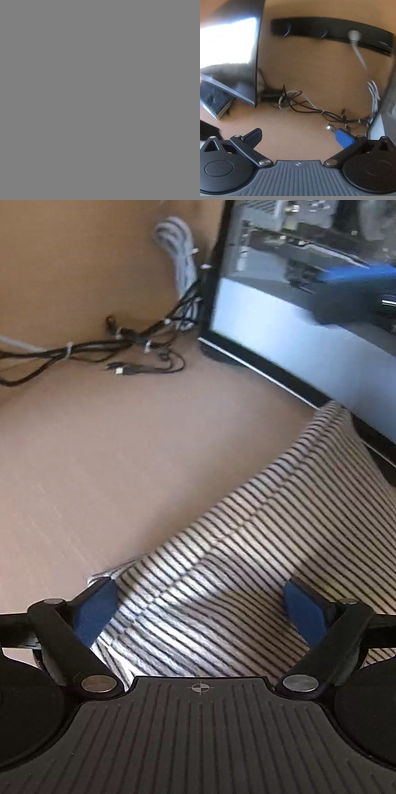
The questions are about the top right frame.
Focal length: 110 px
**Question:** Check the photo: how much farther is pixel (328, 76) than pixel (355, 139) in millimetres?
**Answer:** 334mm.

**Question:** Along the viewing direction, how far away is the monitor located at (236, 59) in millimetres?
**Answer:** 331mm.

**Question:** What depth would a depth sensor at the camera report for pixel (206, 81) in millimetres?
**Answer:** 518mm.

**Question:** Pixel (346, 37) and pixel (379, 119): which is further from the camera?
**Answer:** Pixel (346, 37).

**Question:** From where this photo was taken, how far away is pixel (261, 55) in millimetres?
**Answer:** 537mm.

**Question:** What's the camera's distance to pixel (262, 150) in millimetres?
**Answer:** 298mm.

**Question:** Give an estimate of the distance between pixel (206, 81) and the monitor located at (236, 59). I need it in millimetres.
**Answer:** 397mm.

